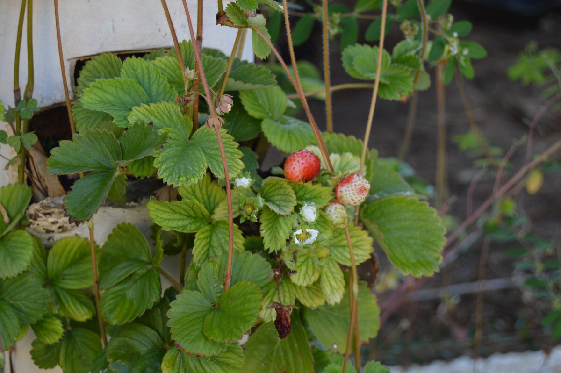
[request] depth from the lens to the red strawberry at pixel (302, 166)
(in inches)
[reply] 21.3
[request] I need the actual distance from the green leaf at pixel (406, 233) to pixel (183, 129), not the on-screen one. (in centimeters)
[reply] 18.5
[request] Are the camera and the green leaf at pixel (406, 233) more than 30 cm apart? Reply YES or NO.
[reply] YES.
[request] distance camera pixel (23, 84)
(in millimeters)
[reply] 558
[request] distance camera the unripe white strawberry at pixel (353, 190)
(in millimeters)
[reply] 534
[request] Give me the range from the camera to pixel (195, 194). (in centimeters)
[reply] 53.7
